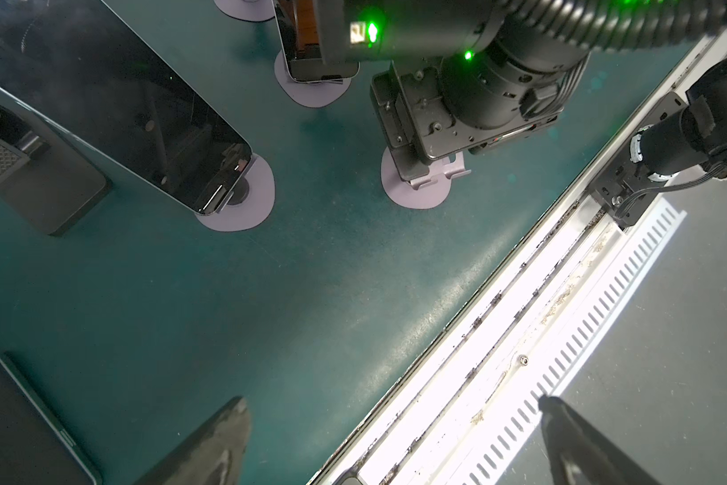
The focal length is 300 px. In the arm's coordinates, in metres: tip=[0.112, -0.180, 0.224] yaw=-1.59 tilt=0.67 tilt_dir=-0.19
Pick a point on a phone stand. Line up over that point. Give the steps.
Phone stand: at (311, 94)
Going straight down, the gripper lands at: (360, 343)
Offset right in the picture ≈ -0.061 m
Offset up in the picture ≈ 0.258 m
Picture right, in the arm's axes = (cos(yaw), sin(yaw)) = (cos(-1.59), sin(-1.59)) = (-0.019, -1.000)
Picture up, in the arm's axes = (-sin(yaw), cos(yaw)) = (1.000, -0.019)
Move = offset right × picture right + offset up × picture up = -0.061 × (-0.019, -1.000) + 0.258 × (1.000, -0.019) = (0.259, 0.056) m
New position = tip + move = (0.112, -0.180) + (0.259, 0.056) = (0.371, -0.124) m
Length of the move = √(0.259² + 0.056²) = 0.265 m
Already lined up (within 0.02 m)? 0.265 ≥ 0.02, so no
